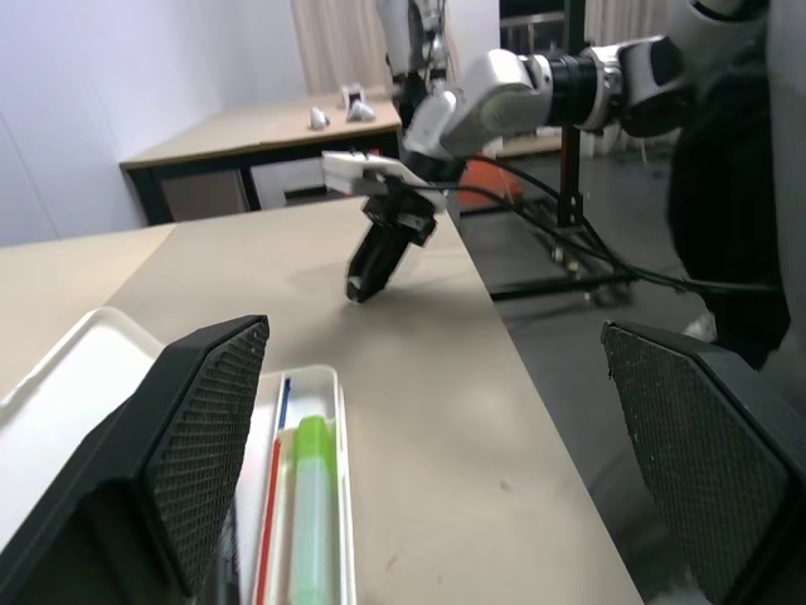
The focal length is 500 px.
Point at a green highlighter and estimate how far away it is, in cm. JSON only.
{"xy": [311, 586], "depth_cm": 22.1}
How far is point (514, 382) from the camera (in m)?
0.345
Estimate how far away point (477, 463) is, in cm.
28.3
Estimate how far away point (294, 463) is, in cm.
28.7
